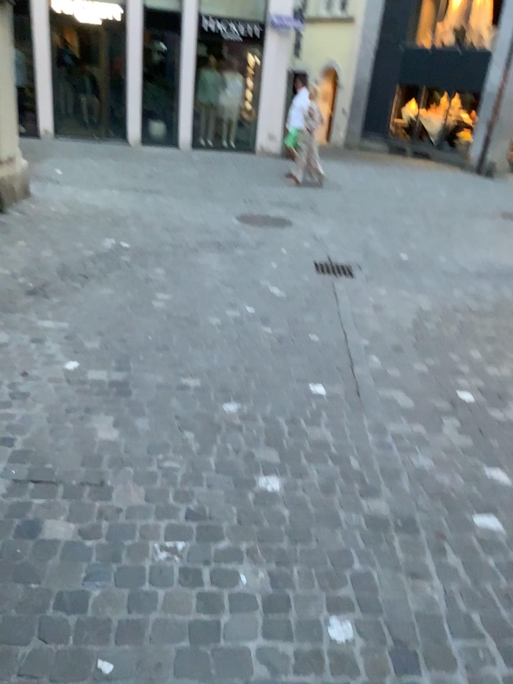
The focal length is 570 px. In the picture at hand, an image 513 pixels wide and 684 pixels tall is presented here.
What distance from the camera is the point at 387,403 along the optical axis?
3133mm

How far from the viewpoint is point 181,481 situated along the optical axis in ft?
7.36

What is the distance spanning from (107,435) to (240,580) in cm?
98

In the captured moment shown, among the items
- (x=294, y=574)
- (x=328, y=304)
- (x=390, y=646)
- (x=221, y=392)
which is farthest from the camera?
(x=328, y=304)

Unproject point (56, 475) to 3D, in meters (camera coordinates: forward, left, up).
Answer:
(2.18, 0.77, -0.54)

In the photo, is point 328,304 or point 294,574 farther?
point 328,304

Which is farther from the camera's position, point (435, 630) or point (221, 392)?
point (221, 392)

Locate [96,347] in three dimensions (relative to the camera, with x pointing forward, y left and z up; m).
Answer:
(3.42, 0.96, -0.08)

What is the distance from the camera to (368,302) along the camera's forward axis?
4.95m

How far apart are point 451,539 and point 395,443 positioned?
2.24 feet

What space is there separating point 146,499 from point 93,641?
2.07ft

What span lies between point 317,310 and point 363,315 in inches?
14.7

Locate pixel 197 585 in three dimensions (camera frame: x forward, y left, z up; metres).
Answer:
(1.75, 0.18, -0.78)

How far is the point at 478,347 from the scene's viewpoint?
13.5 ft

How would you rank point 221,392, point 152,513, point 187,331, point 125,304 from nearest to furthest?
point 152,513, point 221,392, point 187,331, point 125,304

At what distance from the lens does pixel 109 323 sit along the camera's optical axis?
3.84 m

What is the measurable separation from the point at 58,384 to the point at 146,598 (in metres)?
1.50

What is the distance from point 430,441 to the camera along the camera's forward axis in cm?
277

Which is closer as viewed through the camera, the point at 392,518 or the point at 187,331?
the point at 392,518

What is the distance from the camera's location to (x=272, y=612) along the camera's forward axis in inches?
66.6

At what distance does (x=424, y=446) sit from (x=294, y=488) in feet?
2.61

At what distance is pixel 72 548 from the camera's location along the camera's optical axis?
184 cm

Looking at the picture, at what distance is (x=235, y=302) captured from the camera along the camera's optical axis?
4543mm
